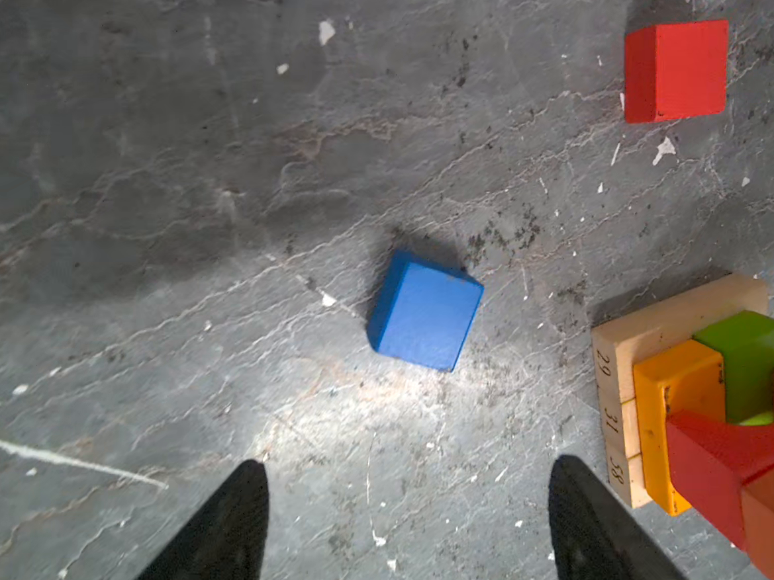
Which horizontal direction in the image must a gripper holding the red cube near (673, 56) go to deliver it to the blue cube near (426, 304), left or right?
left
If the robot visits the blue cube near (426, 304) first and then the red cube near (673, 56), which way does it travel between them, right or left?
right
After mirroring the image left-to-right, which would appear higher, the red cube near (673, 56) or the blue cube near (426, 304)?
the red cube
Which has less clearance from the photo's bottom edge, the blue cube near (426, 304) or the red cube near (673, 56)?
the blue cube
